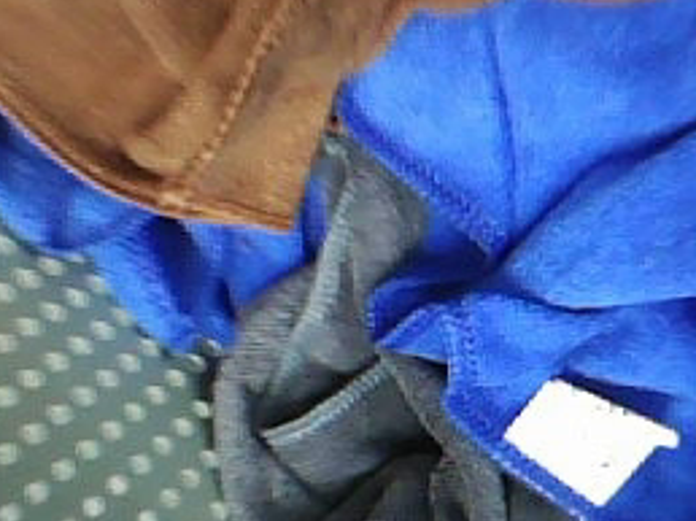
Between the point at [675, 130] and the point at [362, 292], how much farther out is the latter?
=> about 0.046 m
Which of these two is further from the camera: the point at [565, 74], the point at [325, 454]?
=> the point at [325, 454]
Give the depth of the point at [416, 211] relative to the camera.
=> about 0.313 m
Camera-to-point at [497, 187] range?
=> about 0.292 m
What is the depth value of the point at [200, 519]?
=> about 0.312 m
